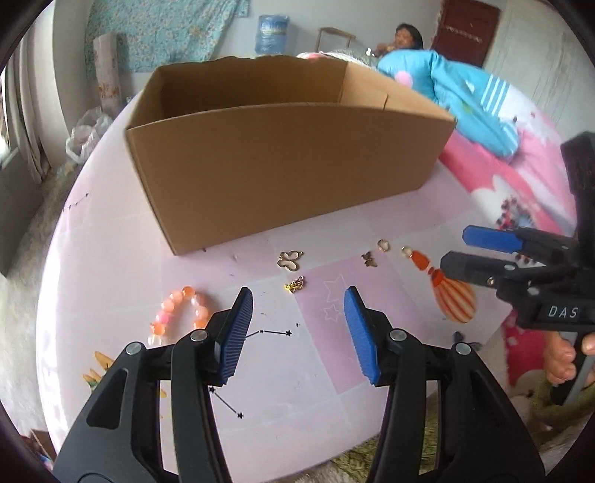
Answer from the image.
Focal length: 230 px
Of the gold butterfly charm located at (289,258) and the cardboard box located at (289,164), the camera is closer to the cardboard box.
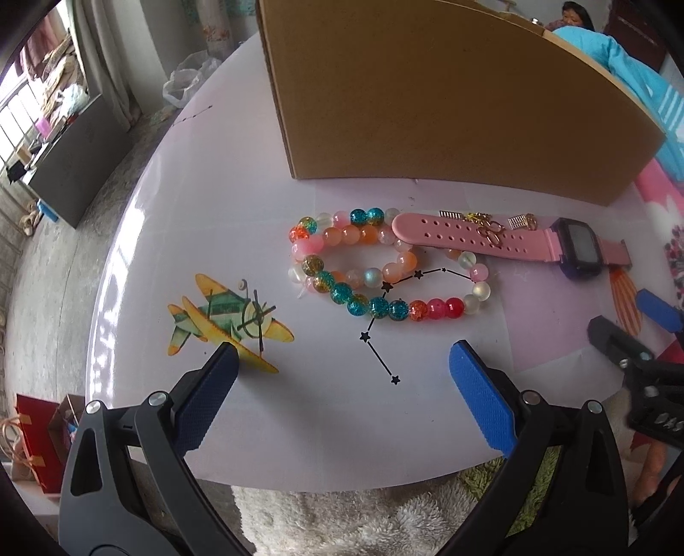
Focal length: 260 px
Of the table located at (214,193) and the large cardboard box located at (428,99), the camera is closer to the large cardboard box.
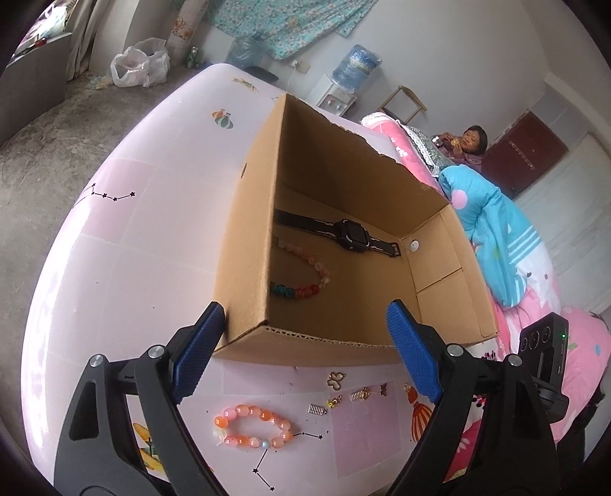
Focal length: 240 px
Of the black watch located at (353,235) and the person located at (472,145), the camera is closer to the black watch.
